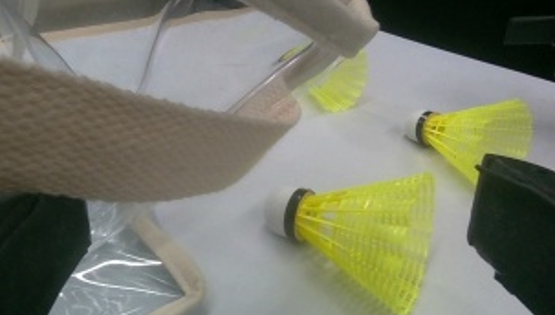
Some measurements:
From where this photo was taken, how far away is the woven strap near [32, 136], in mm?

It's 55 millimetres away.

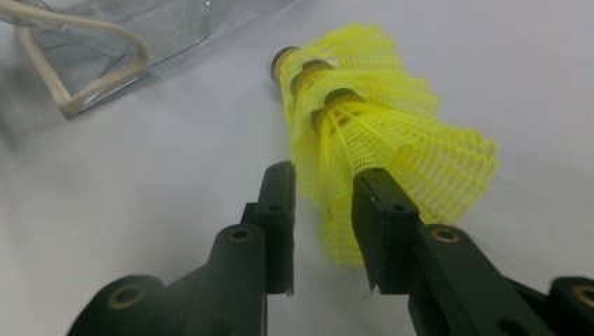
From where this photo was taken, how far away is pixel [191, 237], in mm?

It's 145 millimetres away.

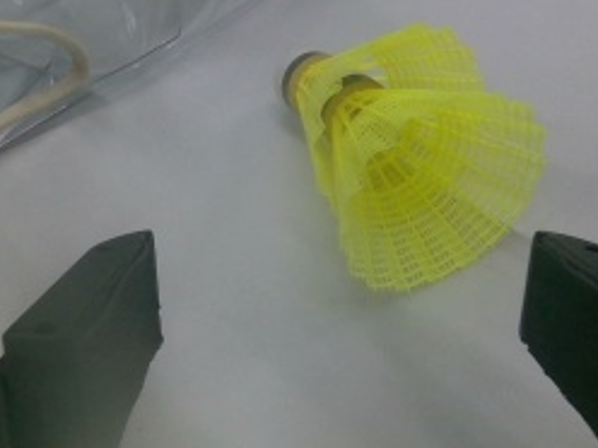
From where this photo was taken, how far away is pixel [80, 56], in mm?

It's 243 millimetres away.

